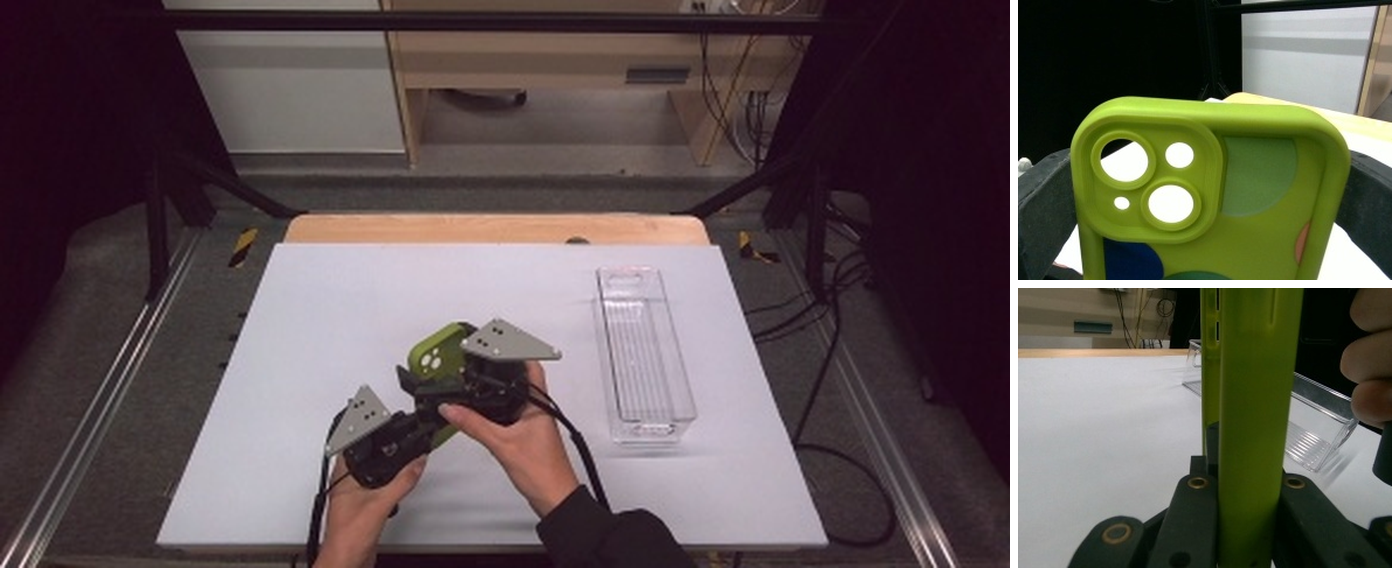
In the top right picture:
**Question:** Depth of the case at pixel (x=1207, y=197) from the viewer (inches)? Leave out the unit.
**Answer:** 2.8

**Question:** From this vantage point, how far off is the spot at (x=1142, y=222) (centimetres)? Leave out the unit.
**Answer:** 7.5

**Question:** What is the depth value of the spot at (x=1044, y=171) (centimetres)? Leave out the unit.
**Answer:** 6.8

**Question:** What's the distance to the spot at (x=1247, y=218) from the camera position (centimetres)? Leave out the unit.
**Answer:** 7.8

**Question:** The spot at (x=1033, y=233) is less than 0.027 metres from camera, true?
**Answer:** No

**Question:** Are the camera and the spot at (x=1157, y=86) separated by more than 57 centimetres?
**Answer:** Yes

